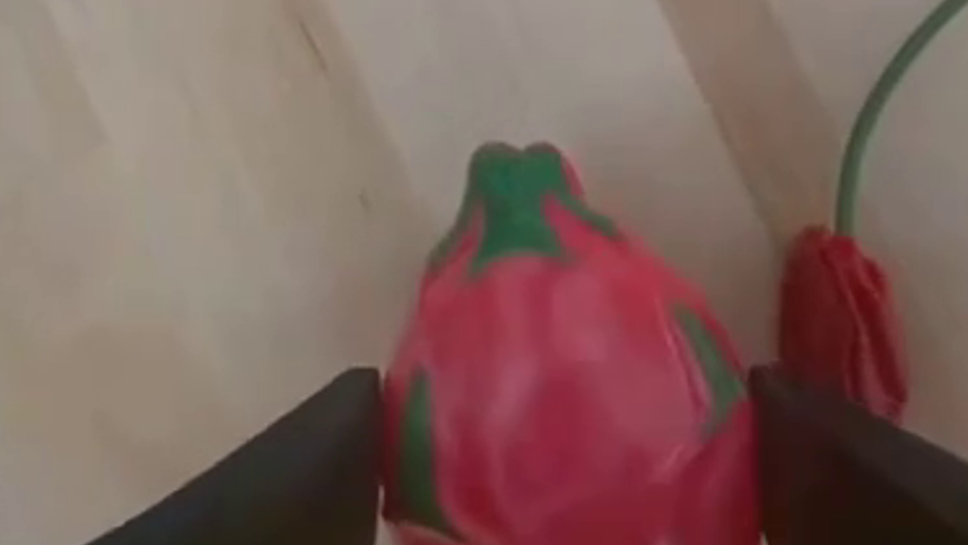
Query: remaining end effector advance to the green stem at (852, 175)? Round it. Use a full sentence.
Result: The gripper's remaining advance to be level with the green stem at (852, 175) is 0.02 meters.
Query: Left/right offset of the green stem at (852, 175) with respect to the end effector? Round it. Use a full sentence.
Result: For the fingers to line up with the green stem at (852, 175), the hand should shift 0.04 meters right.
